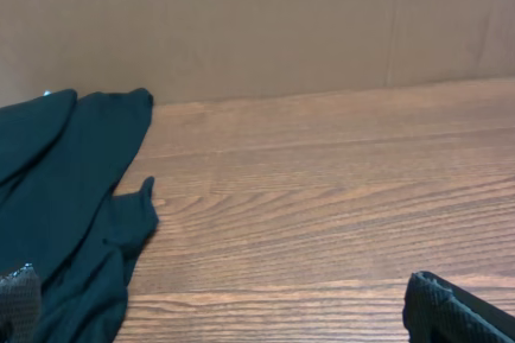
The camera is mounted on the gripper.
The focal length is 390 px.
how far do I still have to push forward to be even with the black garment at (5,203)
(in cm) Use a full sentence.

The approach-axis offset between the TCP and the black garment is 24 centimeters.

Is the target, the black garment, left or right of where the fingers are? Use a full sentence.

To grasp the black garment, the jaws have to slide left.

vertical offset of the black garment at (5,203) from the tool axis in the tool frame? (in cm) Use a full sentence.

The TCP, moving up or down in gripper coordinates to center on the black garment at (5,203), needs to go 14 centimeters down.

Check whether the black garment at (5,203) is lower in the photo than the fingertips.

No.

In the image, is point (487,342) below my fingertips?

Yes.

